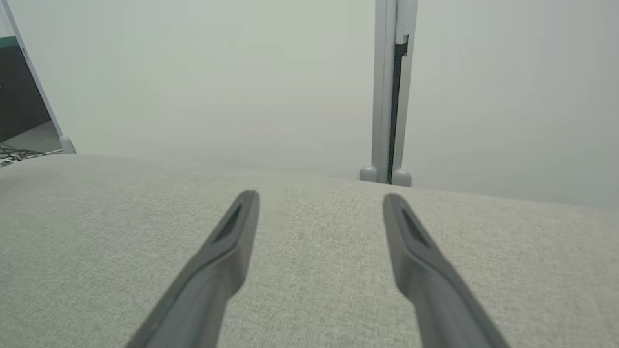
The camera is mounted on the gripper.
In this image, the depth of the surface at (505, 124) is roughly 53.8 centimeters.
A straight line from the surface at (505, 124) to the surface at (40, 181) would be 73.6 centimeters long.
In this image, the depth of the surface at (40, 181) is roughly 44.7 centimeters.
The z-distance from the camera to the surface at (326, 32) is 58.0 centimeters.
